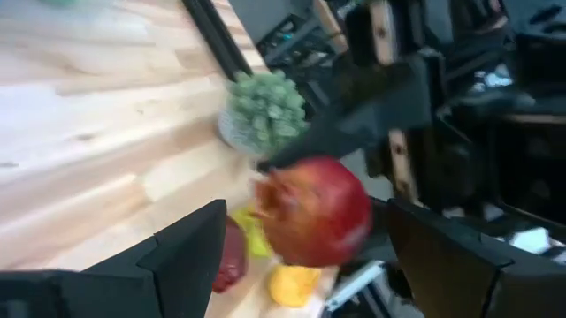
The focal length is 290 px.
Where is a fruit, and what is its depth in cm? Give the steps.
Location: (313, 208)
Edge pixels: (290, 167), (341, 263)
Size in the image = √((341 - 290)² + (263 - 167)²) = 109 px
Physical size ≈ 4.3 cm
Distance from the camera = focal length · physical size / size in the image = 290 · 4.3 / 109 = 11.4 cm
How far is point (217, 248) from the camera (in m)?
0.092
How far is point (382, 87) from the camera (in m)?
0.127
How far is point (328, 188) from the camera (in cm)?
10.7
